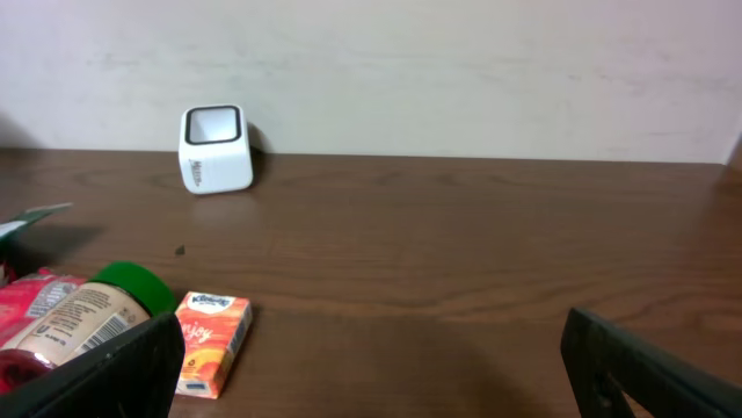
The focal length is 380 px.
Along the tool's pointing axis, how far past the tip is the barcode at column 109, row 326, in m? 0.111m in the pointing direction.
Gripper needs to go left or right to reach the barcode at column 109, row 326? It's left for the barcode at column 109, row 326.
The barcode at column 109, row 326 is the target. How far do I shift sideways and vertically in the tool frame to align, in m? The alignment correction needed for the barcode at column 109, row 326 in gripper coordinates is 0.165m to the left and 0.096m down.
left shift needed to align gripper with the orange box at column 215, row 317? Yes.
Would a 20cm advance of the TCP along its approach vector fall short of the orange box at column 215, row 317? No.
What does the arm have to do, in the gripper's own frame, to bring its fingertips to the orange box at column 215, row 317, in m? You'd move 0.115m to the left, 0.120m down and 0.148m forward.
